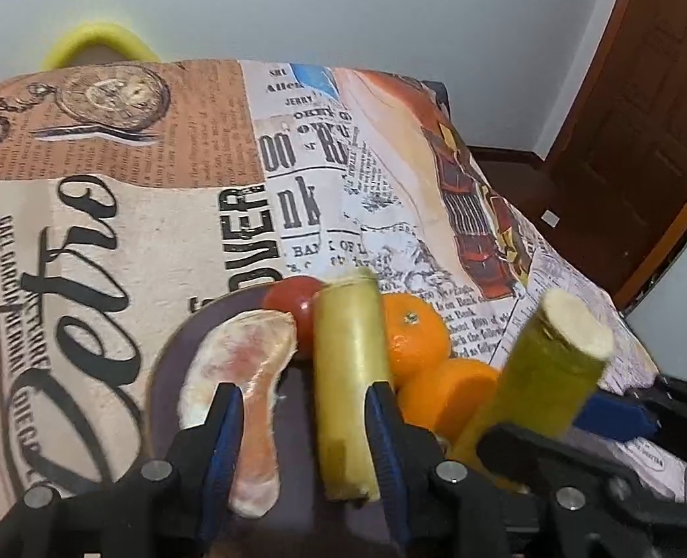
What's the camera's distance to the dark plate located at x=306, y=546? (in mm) 153 mm
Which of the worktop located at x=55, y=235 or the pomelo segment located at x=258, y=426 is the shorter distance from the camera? The pomelo segment
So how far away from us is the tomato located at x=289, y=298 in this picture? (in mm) 221 mm
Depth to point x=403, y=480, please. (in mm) 78 mm
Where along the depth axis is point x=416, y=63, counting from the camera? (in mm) 1357 mm
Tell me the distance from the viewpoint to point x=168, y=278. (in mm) 261 mm
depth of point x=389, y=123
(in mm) 432 mm
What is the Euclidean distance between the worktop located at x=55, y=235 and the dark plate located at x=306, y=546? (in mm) 262 mm
